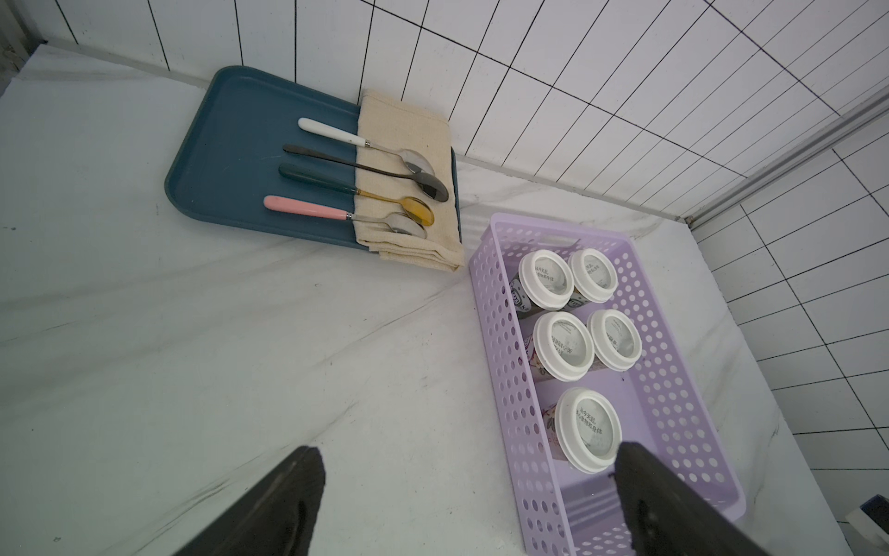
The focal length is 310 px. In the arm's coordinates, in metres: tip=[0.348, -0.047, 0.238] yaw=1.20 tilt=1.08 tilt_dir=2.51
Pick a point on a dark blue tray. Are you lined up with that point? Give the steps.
Dark blue tray: at (230, 143)
Where the gripper would land, going straight down: (343, 473)
Error right in the image: about -0.178 m
Error up in the image: about 0.299 m
Image right, in the arm's axes = (cos(yaw), sin(yaw)) = (cos(1.20), sin(1.20)) = (0.362, 0.932)
Image up, in the arm's axes = (-sin(yaw), cos(yaw)) = (-0.932, 0.362)
Move = error right * image right + error up * image up = -0.178 * (0.362, 0.932) + 0.299 * (-0.932, 0.362) = (-0.343, -0.058) m
Target = tip + move = (0.348, -0.047) + (-0.343, -0.058) = (0.005, -0.105) m
Distance to move = sqrt((-0.343)^2 + (-0.058)^2) = 0.348 m
Lined up (within 0.02 m)? 0.348 >= 0.02, so no
